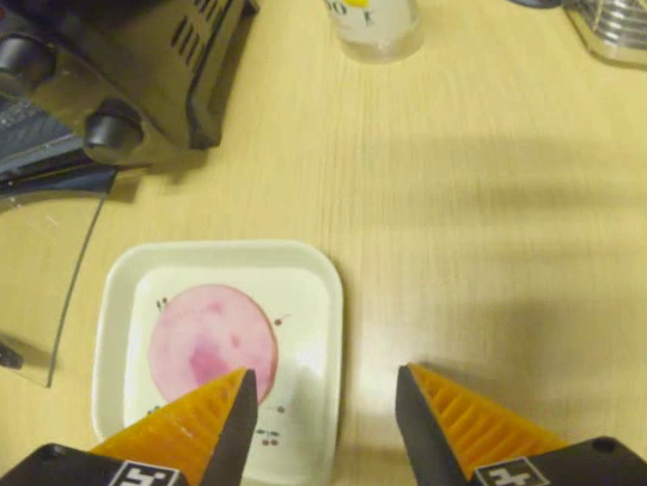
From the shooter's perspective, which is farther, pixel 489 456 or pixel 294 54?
pixel 294 54

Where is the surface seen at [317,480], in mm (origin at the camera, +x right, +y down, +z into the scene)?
(-2, 135, 159)

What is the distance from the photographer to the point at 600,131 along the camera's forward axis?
180 millimetres

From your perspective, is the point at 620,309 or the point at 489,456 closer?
the point at 489,456

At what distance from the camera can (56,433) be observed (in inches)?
8.50

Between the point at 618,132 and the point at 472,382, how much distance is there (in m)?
0.19

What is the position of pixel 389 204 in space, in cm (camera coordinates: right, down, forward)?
(3.6, -2.4, 20.5)

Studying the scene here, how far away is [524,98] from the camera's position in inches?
7.97

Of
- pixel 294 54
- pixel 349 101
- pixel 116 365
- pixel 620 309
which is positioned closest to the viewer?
pixel 620 309

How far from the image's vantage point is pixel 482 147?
0.20 meters

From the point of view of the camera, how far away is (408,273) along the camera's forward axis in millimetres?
189

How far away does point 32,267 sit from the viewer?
10.50 inches

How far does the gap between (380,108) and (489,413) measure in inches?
8.00

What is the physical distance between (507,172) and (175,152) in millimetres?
202

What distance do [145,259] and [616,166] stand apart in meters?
0.29

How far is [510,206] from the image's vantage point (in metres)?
0.18

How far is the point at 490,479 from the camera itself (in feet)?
0.22

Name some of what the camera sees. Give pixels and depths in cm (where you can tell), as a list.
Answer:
- white square tray (316,289): 19.7 cm
- oven (89,56): 14.0 cm
- wire basket (624,0)
